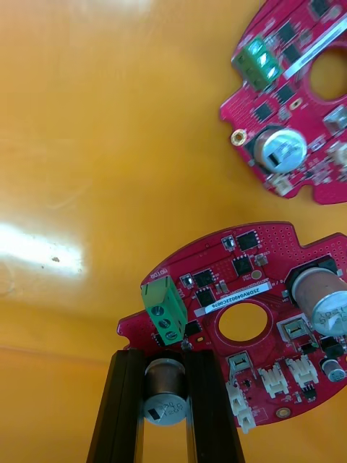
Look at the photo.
Someone directly in front of the camera, looking back at it, wants to face the green block at column 259, row 66. Should they turn left or right? -> left
Which way should I slide the crop box to centre the red circuit board at column 306, row 113, right or left? -> right
Is the red circuit board at column 306, row 113 most distant from the left or right edge of the photo? -> left
